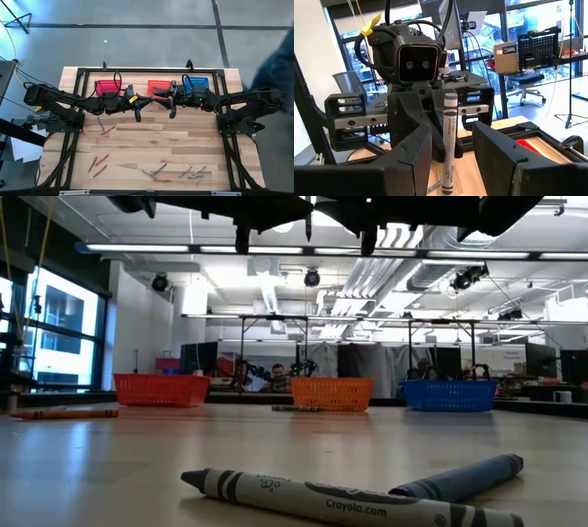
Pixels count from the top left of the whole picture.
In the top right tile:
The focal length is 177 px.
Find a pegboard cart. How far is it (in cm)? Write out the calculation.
Pixel: (538, 49)
Edge pixels: (517, 50), (558, 46)
Span in pixels = sqrt((558 - 517)**2 + (50 - 46)**2) = 41 px
Physical span ~ 47.3 cm
Distance from the camera = focal length * physical span / span in pixels = 177 * 47.3 / 41 = 204.2 cm
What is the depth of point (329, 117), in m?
0.163
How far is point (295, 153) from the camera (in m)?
2.820
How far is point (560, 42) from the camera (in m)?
2.066
